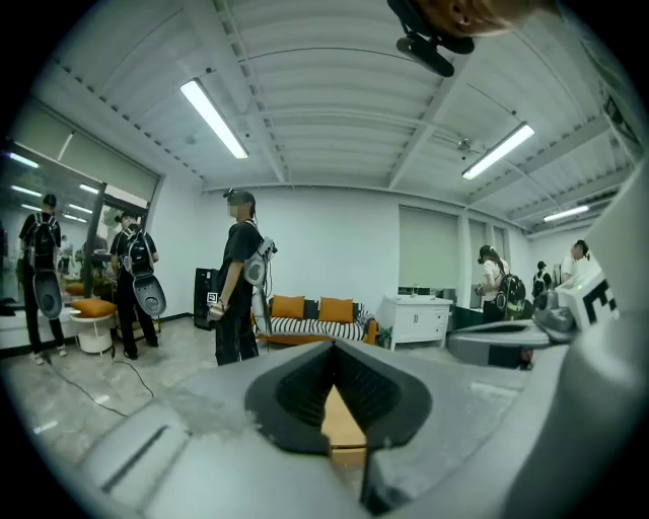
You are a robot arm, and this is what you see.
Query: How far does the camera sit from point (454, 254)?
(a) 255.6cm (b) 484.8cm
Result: a
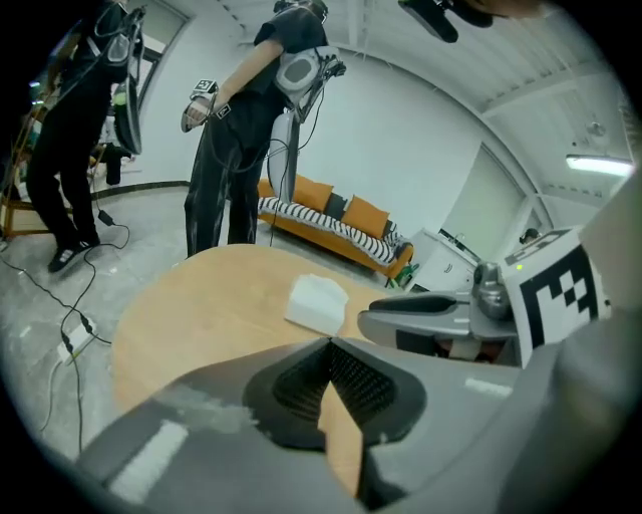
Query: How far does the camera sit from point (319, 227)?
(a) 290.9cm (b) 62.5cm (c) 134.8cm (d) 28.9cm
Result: c
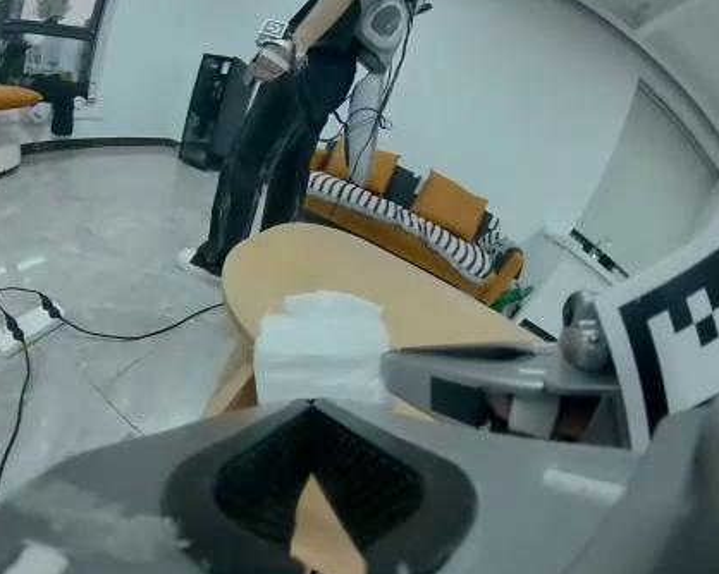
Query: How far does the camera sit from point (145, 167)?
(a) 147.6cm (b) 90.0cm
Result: a
